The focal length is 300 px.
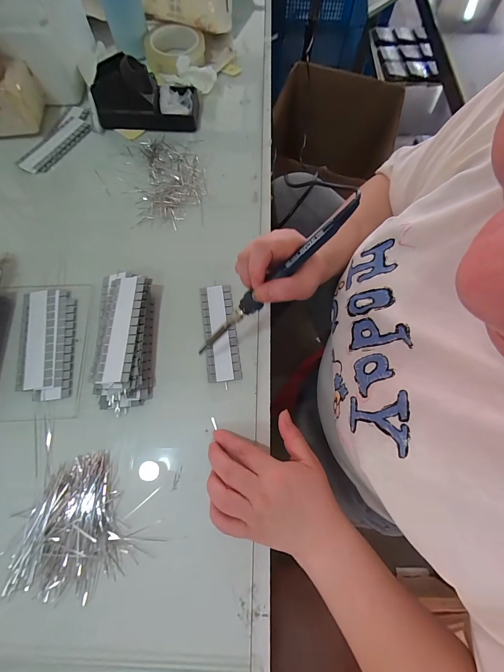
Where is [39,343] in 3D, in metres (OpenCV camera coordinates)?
(-0.257, 0.010, 0.358)

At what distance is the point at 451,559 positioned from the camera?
20.7cm

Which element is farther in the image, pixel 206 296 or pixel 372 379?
pixel 206 296

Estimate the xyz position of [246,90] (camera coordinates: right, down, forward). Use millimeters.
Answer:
(-12, -508, 613)

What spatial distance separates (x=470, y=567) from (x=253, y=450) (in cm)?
18.3

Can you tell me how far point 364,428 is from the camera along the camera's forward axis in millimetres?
265

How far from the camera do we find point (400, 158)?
1.178 feet

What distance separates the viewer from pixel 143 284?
355 millimetres

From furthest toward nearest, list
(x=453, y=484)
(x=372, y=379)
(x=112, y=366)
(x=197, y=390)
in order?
(x=197, y=390), (x=112, y=366), (x=372, y=379), (x=453, y=484)

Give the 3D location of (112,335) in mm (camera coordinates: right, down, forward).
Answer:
(-158, 0, 336)

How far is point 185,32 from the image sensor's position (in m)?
0.58

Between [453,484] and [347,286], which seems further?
[347,286]

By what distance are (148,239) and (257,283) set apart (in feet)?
0.81

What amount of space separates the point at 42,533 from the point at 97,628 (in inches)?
3.99

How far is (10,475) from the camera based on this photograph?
313 mm

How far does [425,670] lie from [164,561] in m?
0.23

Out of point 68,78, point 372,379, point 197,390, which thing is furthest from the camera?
point 68,78

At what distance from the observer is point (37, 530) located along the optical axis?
0.30 metres

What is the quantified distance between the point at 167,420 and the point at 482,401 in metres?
0.29

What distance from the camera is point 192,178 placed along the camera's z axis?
45.7 centimetres

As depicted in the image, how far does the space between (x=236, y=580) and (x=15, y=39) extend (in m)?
0.77

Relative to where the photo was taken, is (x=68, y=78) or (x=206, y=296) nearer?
(x=206, y=296)

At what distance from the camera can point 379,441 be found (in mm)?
253
